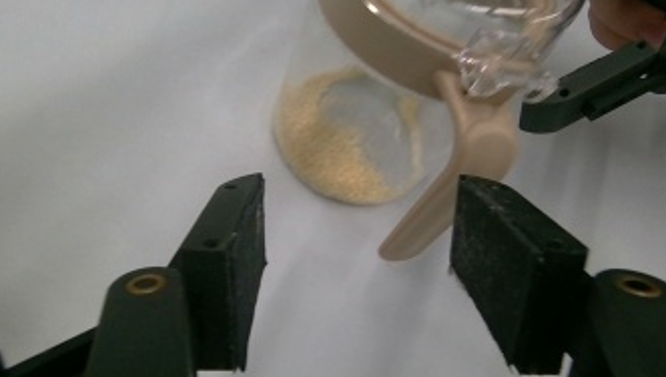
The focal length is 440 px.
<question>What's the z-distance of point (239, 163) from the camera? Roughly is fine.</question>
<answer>Approximately 19 cm.</answer>
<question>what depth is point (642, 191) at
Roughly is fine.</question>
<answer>The camera is 27 cm from point (642, 191).</answer>
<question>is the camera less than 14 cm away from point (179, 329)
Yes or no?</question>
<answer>Yes.</answer>
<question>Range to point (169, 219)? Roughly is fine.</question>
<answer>Close to 17 cm.</answer>
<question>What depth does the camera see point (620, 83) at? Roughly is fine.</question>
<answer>Point (620, 83) sits about 16 cm away.</answer>
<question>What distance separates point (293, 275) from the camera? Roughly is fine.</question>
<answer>Roughly 18 cm.</answer>
